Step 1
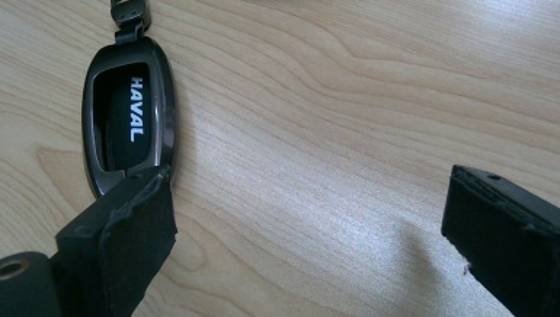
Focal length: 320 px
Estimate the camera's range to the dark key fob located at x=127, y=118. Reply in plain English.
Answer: The dark key fob located at x=127, y=118 is at a depth of 140mm.
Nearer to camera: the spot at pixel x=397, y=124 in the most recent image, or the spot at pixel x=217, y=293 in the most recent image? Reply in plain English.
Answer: Between the spot at pixel x=397, y=124 in the most recent image and the spot at pixel x=217, y=293 in the most recent image, the one closer to the camera is the spot at pixel x=217, y=293 in the most recent image.
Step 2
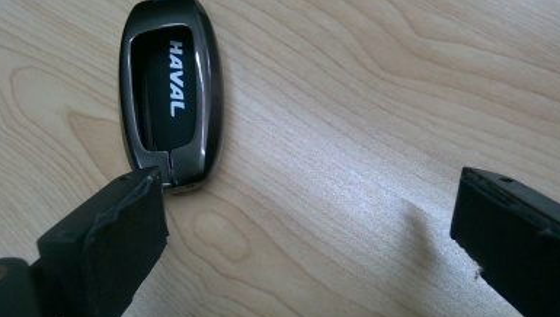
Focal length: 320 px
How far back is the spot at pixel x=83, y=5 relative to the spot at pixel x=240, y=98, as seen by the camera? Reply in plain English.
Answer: The spot at pixel x=83, y=5 is farther from the camera than the spot at pixel x=240, y=98 by 27mm.
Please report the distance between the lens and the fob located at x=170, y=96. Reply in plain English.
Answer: The fob located at x=170, y=96 is at a depth of 128mm.
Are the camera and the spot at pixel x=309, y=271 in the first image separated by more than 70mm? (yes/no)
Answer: yes
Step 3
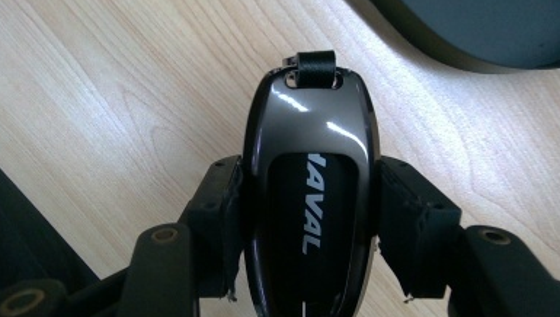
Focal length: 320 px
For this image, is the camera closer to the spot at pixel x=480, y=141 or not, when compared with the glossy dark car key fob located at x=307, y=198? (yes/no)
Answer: no
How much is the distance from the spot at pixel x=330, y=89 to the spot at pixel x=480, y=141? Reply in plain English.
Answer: distance from the spot at pixel x=330, y=89 to the spot at pixel x=480, y=141 is roughly 138mm
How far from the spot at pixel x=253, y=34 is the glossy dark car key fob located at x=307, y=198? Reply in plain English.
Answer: The Euclidean distance from the glossy dark car key fob located at x=307, y=198 to the spot at pixel x=253, y=34 measures 126mm.
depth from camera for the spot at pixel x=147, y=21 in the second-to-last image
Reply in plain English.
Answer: Relative to the camera, the spot at pixel x=147, y=21 in the second-to-last image sits at a depth of 132mm.
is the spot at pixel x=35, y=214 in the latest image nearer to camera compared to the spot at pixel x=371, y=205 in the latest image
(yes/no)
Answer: no
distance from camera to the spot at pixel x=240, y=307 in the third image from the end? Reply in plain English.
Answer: The camera sees the spot at pixel x=240, y=307 in the third image from the end at a depth of 108mm.
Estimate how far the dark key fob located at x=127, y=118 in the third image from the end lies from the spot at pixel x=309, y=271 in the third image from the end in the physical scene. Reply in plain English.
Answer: The estimated distance from the dark key fob located at x=127, y=118 in the third image from the end to the spot at pixel x=309, y=271 in the third image from the end is 101mm.
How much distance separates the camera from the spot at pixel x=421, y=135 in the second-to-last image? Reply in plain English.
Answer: The spot at pixel x=421, y=135 in the second-to-last image appears at a camera distance of 124mm.
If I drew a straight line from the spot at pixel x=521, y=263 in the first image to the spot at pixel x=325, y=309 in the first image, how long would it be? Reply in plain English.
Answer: A string stretched from the spot at pixel x=521, y=263 in the first image to the spot at pixel x=325, y=309 in the first image would measure 61mm.
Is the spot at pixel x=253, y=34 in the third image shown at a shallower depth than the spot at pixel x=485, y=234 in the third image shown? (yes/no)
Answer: no
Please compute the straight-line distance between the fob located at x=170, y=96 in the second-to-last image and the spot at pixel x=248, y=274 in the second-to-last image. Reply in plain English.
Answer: The spot at pixel x=248, y=274 in the second-to-last image lies at a distance from the fob located at x=170, y=96 in the second-to-last image of about 75mm.
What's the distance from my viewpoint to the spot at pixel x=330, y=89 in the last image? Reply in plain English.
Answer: From the lens, the spot at pixel x=330, y=89 in the last image is about 80mm away.
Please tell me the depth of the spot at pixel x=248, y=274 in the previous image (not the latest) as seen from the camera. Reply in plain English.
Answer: The depth of the spot at pixel x=248, y=274 in the previous image (not the latest) is 111mm.
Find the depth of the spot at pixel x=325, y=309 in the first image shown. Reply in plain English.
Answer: The camera sees the spot at pixel x=325, y=309 in the first image shown at a depth of 105mm.
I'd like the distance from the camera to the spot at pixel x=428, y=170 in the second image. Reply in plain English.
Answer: The spot at pixel x=428, y=170 in the second image appears at a camera distance of 119mm.
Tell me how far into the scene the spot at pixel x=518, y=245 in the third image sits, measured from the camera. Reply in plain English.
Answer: The spot at pixel x=518, y=245 in the third image lies at roughly 63mm from the camera.
